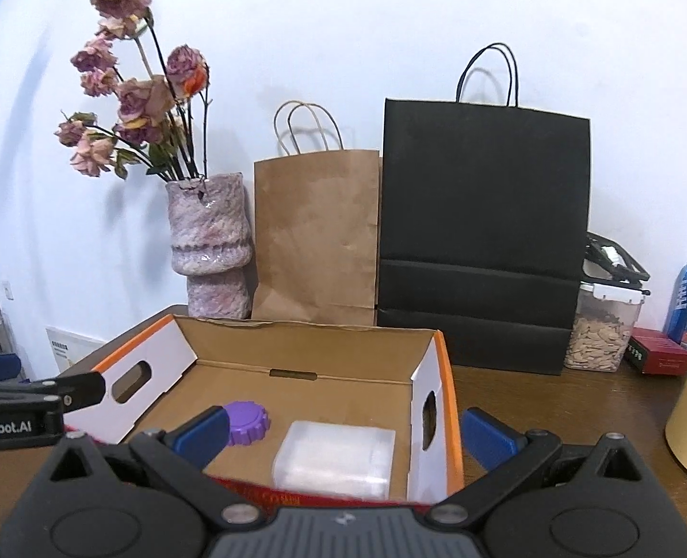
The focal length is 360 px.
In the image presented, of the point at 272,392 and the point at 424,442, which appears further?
the point at 272,392

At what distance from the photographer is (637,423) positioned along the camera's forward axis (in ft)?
0.906

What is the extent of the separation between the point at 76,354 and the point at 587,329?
4.298 ft

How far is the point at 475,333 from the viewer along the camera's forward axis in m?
0.418

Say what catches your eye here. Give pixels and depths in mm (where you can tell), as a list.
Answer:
- brown paper bag (317,234): 493 mm
- seed jar (602,334): 374 mm
- black paper bag (482,229): 391 mm
- clear plastic case (334,459)
- purple ridged lid (249,421): 299 mm

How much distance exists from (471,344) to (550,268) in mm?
140

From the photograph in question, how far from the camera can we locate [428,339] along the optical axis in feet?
1.213

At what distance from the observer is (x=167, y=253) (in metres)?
0.680

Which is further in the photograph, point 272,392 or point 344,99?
point 344,99

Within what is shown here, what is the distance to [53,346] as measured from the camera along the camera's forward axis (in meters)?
0.953

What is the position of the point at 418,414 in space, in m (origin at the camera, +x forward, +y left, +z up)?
(0.308, -0.070, -0.125)

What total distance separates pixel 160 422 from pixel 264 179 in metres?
0.380

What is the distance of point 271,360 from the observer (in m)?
0.413

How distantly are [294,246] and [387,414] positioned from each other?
279 mm

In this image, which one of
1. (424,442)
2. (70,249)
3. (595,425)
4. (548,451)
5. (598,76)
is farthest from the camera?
(70,249)

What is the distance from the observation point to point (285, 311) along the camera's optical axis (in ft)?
1.741

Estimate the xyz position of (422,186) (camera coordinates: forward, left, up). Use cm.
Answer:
(40.2, -9.2, 11.1)

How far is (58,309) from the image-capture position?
2.916 feet
